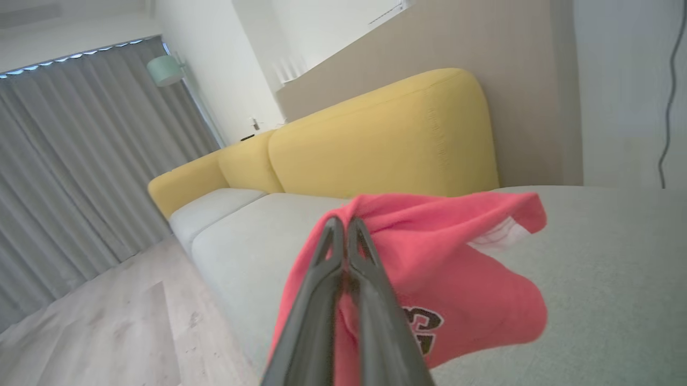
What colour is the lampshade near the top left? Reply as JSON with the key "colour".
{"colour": "pale green"}
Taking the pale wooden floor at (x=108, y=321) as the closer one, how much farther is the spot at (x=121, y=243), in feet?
3.8 feet
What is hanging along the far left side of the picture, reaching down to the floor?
It is a long grey curtain.
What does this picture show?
A gripper is holding a pinkish-red piece of fabric with dark lettering over a long sofa with a yellow backrest and pale seats.
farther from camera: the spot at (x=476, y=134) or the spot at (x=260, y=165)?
the spot at (x=260, y=165)
